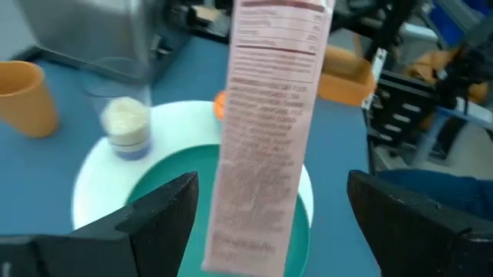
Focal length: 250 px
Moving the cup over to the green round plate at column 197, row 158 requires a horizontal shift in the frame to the right.
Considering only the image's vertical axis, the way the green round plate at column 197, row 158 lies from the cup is down.
